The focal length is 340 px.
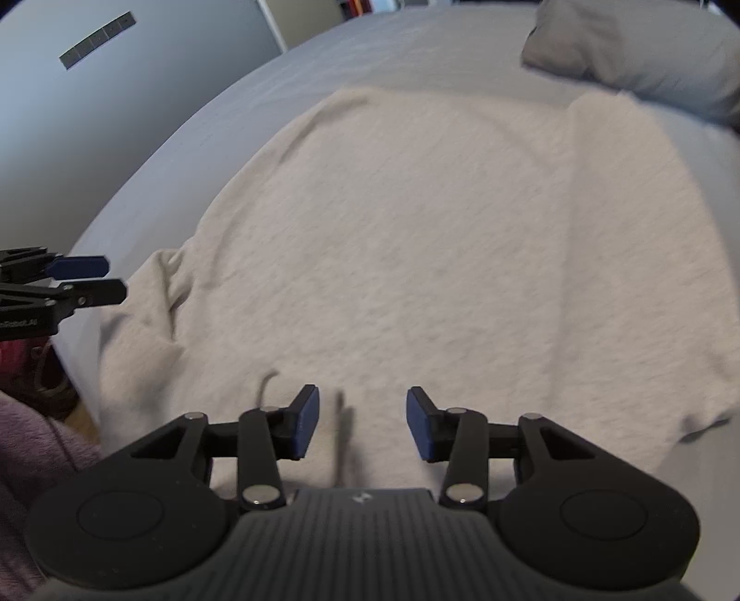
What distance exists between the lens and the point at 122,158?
1214 millimetres

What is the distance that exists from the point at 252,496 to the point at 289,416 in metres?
0.045

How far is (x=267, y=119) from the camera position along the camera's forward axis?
0.522 m

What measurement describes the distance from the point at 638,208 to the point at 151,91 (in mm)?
1865

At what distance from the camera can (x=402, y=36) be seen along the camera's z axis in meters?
0.678

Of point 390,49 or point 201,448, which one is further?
point 390,49

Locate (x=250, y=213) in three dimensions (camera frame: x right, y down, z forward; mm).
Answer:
(-127, -108, 357)

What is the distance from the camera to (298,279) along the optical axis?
281 millimetres

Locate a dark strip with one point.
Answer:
(101,39)

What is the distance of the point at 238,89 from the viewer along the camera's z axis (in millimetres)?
767

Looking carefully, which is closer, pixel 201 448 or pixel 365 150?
pixel 201 448

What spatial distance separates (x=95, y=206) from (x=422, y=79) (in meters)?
1.533

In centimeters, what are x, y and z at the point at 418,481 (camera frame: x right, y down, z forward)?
(2.9, 9.3, 17.3)

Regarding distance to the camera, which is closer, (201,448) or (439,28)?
(201,448)

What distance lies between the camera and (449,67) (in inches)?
18.52

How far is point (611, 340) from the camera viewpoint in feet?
0.588

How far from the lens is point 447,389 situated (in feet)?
0.648

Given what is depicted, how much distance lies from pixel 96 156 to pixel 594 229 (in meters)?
1.772
